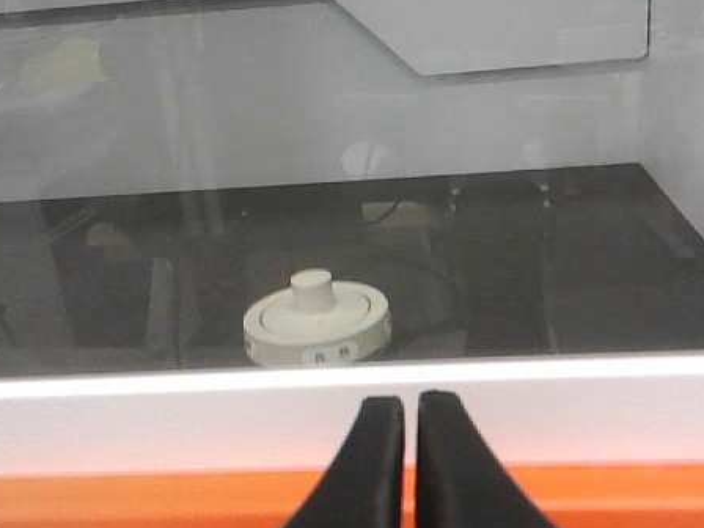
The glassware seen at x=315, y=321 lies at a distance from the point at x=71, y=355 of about 27 cm.
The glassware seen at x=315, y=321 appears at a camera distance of 43 cm.
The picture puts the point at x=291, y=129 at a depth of 101 cm.
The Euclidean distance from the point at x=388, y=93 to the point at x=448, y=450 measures 91 cm.
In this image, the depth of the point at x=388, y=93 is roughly 97 cm.
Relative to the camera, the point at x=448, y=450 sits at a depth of 9 cm.
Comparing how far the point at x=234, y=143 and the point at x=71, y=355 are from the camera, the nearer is the point at x=71, y=355.
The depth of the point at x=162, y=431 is 30 cm.
